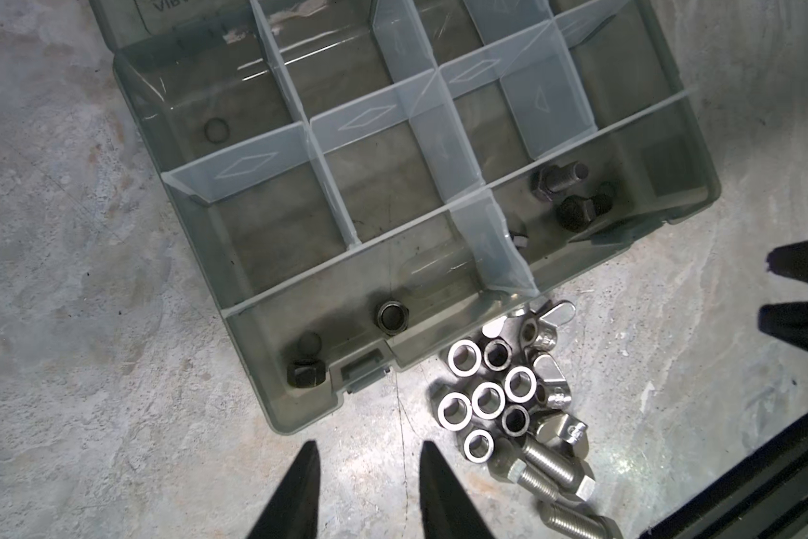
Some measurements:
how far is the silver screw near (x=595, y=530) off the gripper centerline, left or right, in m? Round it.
Right by 0.16 metres
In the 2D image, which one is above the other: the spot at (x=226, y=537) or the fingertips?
The fingertips
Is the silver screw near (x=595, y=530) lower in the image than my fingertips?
Yes
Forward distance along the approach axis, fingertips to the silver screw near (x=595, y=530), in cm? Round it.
6 centimetres
